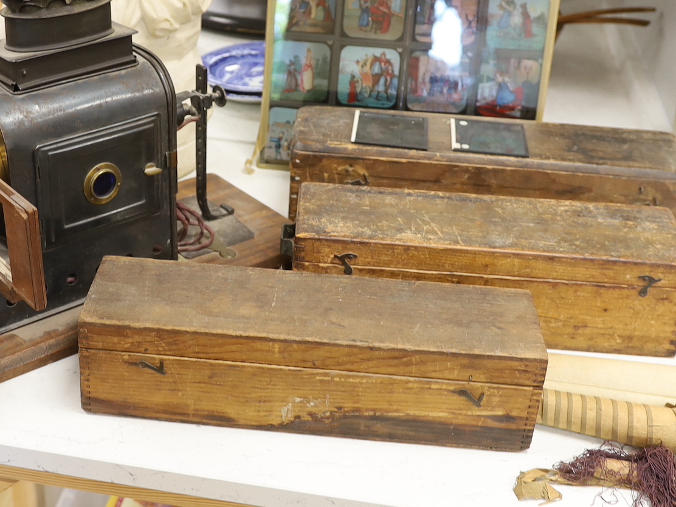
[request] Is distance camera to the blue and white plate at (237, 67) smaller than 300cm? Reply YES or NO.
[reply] YES
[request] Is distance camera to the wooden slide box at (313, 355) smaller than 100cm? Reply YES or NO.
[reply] NO
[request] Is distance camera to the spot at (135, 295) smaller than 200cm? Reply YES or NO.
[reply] YES
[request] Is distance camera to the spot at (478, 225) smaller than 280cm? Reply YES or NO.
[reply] YES
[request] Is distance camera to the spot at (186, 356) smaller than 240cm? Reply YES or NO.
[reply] YES
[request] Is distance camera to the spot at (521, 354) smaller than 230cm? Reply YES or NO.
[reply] YES
